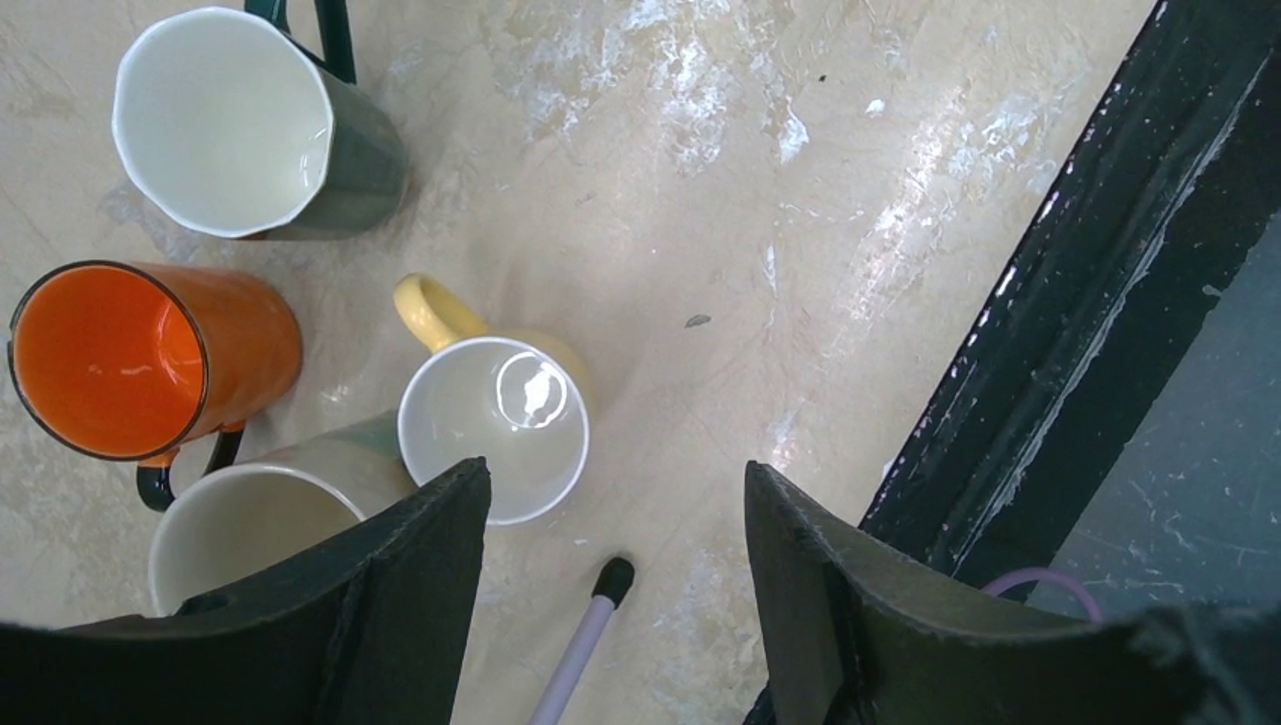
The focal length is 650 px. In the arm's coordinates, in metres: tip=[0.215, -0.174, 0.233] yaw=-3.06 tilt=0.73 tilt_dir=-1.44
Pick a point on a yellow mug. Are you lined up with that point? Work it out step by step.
Yellow mug: at (493, 428)
Where the gripper would land, going straight down: (646, 367)
Gap right in the image ≈ -0.087 m
Gap up in the image ≈ -0.035 m
Image right, in the arm's axes = (cos(yaw), sin(yaw)) = (cos(-3.06), sin(-3.06)) = (-0.997, -0.082)
Image up, in the arm's axes = (-sin(yaw), cos(yaw)) = (0.082, -0.997)
Move = gap right × image right + gap up × image up = -0.087 × (-0.997, -0.082) + (-0.035) × (0.082, -0.997) = (0.084, 0.042) m
Goal = tip + move = (0.215, -0.174) + (0.084, 0.042) = (0.299, -0.132) m
Length of the move = √(0.084² + 0.042²) = 0.094 m
Lined up (within 0.02 m)? 0.094 ≥ 0.02, so no
